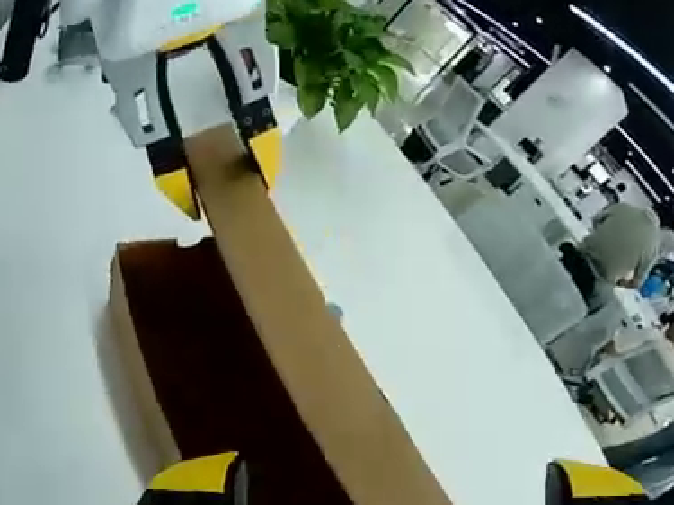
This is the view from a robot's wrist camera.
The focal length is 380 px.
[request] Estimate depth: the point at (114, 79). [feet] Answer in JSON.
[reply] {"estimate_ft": 0.5}
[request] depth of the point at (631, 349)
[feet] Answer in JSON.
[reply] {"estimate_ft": 5.0}
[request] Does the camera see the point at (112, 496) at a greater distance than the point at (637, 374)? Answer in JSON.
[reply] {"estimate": false}
